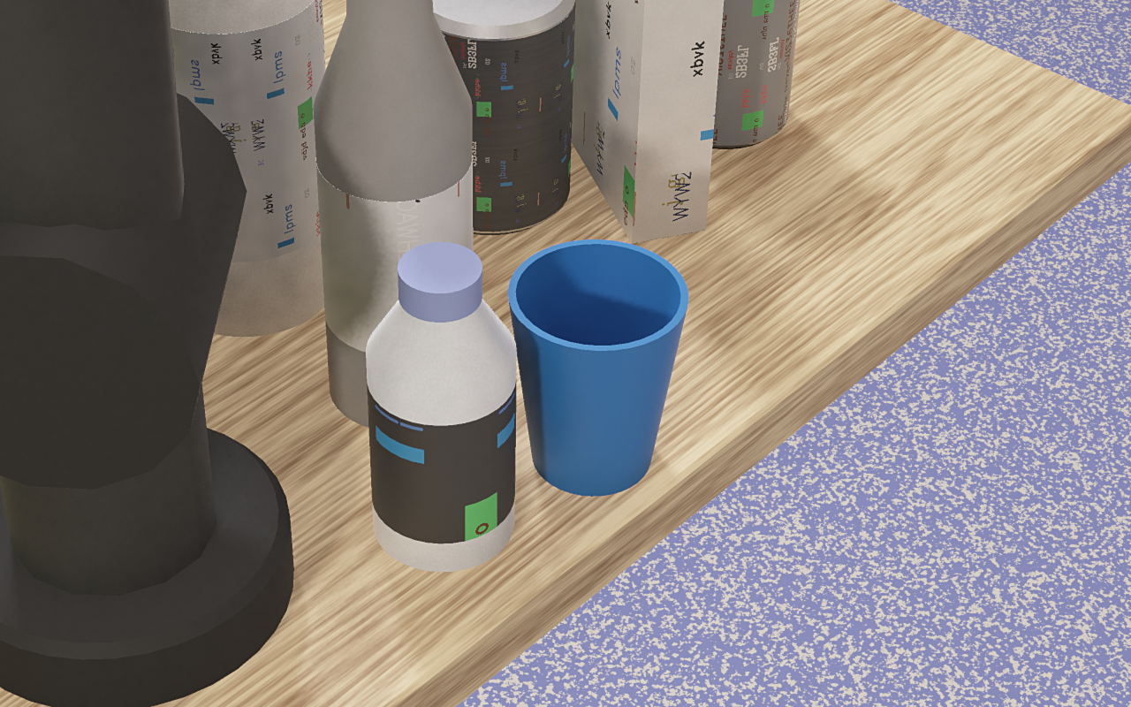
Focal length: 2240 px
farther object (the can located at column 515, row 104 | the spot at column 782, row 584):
the spot at column 782, row 584
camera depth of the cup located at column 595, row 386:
83.6 cm
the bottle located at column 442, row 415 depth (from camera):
79.9 cm
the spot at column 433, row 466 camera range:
81.4 cm
